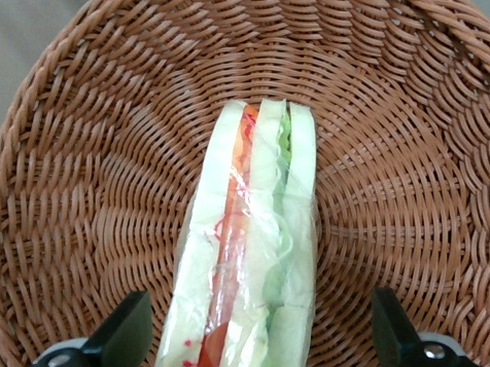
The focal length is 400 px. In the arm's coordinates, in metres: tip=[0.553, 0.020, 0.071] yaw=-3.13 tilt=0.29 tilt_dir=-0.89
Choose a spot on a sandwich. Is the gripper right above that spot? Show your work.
Sandwich: at (248, 247)
Where the gripper would land: (258, 278)
Error right in the image ≈ 0.001 m
Error up in the image ≈ 0.016 m
Image right, in the arm's axes = (cos(yaw), sin(yaw)) = (cos(-3.13), sin(-3.13)) = (-1.000, -0.012)
Image up, in the arm's axes = (-sin(yaw), cos(yaw)) = (0.012, -1.000)
Move = error right × image right + error up × image up = 0.001 × (-1.000, -0.012) + 0.016 × (0.012, -1.000) = (-0.001, -0.016) m
Goal = tip + move = (0.553, 0.020) + (-0.001, -0.016) = (0.552, 0.004) m
Distance to move = √((-0.001)² + (-0.016)²) = 0.016 m
Lined up (within 0.02 m)? 0.016 < 0.02, so yes
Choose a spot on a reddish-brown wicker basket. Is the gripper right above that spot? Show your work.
Reddish-brown wicker basket: at (449, 135)
Where the gripper would land: (258, 278)
Error right in the image ≈ 0.089 m
Error up in the image ≈ 0.062 m
Image right, in the arm's axes = (cos(yaw), sin(yaw)) = (cos(-3.13), sin(-3.13)) = (-1.000, -0.012)
Image up, in the arm's axes = (-sin(yaw), cos(yaw)) = (0.012, -1.000)
Move = error right × image right + error up × image up = 0.089 × (-1.000, -0.012) + 0.062 × (0.012, -1.000) = (-0.088, -0.063) m
Goal = tip + move = (0.553, 0.020) + (-0.088, -0.063) = (0.465, -0.043) m
Distance to move = √((-0.088)² + (-0.063)²) = 0.108 m
Lined up (within 0.02 m)? 0.108 ≥ 0.02, so no
